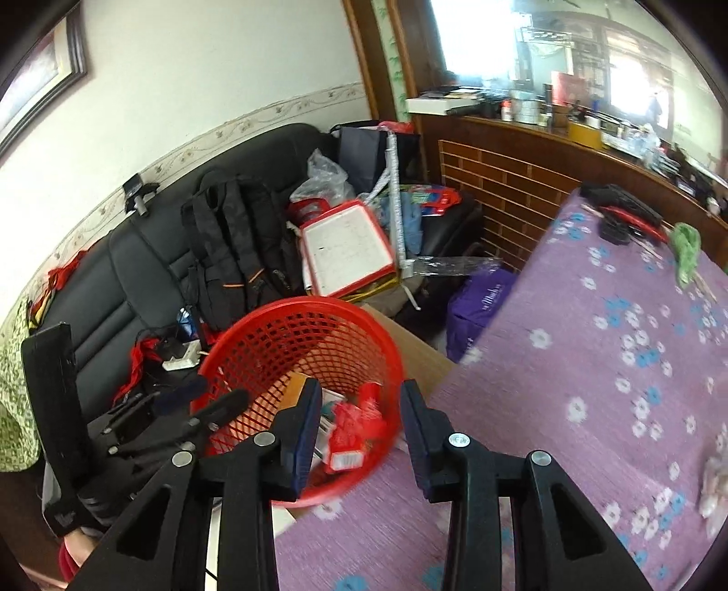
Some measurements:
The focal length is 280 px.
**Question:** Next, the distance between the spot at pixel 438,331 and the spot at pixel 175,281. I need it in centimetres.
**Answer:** 93.8 cm

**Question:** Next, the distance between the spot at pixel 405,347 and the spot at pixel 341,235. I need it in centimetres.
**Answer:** 45.9 cm

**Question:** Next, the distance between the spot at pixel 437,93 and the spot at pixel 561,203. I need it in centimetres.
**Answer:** 59.4 cm

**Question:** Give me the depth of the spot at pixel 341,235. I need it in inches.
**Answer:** 30.8 in

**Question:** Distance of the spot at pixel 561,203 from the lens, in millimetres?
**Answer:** 618 mm

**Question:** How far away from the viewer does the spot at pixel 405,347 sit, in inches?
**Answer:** 17.3 in

